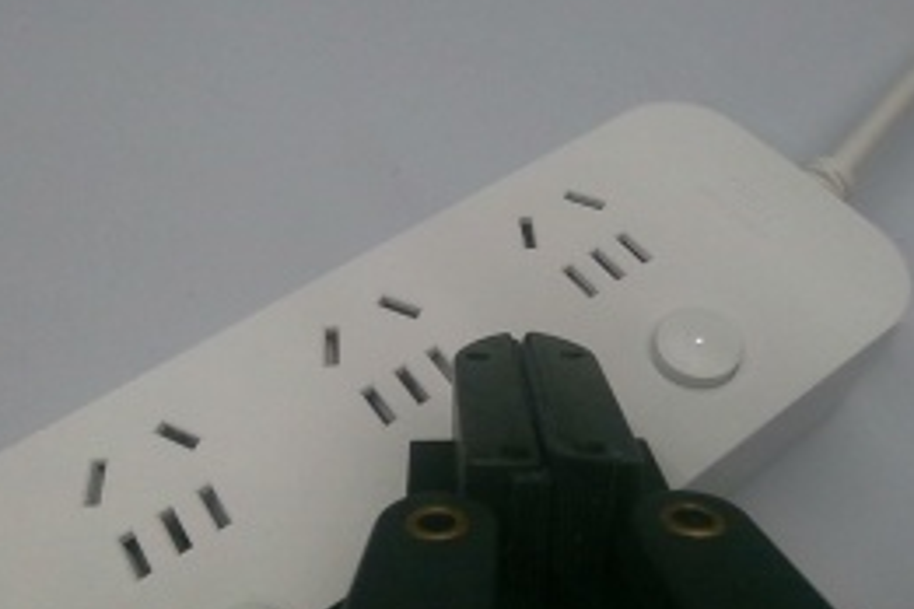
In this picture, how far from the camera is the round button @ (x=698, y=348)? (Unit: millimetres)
The depth is 125 millimetres.
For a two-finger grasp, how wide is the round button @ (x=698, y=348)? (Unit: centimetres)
Somewhere near 1.5 centimetres.
